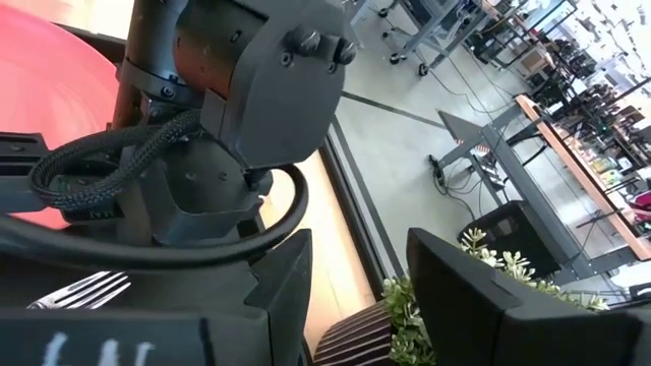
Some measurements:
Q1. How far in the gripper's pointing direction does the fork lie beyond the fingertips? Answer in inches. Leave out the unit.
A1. 4.3

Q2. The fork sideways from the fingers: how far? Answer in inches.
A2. 7.5 left

